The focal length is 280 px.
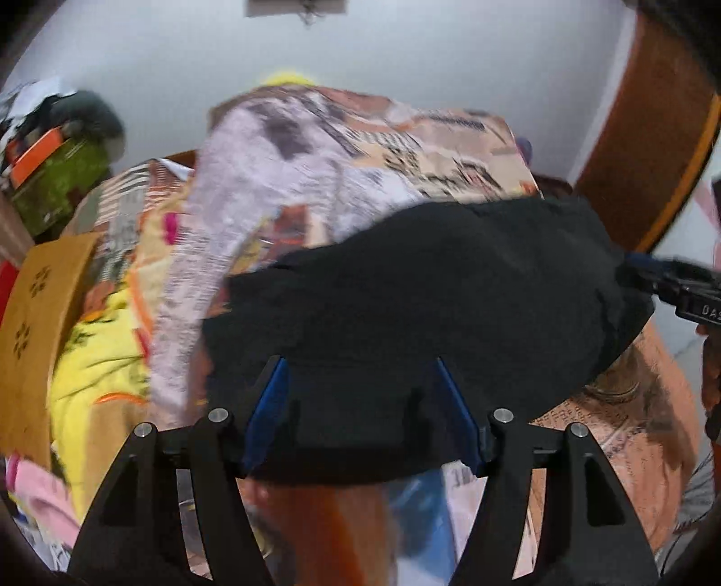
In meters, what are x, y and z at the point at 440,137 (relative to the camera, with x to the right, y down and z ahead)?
(0.164, -0.323, 0.498)

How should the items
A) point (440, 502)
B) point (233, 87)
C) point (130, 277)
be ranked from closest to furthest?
point (440, 502)
point (130, 277)
point (233, 87)

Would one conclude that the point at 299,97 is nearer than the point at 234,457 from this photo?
No

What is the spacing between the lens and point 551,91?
3.398 ft

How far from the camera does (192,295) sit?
0.941 feet

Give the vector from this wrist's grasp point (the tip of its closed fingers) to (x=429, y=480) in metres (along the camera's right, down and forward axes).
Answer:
(0.049, 0.103, 0.033)

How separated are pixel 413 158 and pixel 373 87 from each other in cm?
88.4

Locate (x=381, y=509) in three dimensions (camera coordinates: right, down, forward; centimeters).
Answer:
(1.5, 16.4, 16.1)

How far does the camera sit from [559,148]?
4.630 ft

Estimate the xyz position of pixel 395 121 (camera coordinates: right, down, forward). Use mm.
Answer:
(72, -365, 511)

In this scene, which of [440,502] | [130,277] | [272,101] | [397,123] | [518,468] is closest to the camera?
[518,468]

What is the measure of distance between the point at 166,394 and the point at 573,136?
2.405 m

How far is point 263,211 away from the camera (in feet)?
1.105

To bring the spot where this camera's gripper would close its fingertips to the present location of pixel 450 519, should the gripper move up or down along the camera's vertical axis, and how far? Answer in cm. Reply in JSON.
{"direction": "down", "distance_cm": 12.8}

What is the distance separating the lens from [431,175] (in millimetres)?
457

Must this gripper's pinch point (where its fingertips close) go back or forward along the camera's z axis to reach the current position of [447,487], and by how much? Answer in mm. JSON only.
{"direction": "forward", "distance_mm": 27}

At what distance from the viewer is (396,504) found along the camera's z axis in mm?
159

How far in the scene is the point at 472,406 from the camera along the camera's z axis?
77 millimetres

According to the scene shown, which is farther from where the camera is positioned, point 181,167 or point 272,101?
point 181,167

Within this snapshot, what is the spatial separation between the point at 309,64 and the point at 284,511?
1.348m

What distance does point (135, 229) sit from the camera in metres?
0.488

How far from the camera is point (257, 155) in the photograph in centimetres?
34.6

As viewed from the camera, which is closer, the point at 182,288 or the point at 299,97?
the point at 182,288

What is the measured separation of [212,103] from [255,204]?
3.399 feet

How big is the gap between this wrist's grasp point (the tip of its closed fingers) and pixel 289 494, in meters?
0.156

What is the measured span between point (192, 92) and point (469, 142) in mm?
1141

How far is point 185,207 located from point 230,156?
100mm
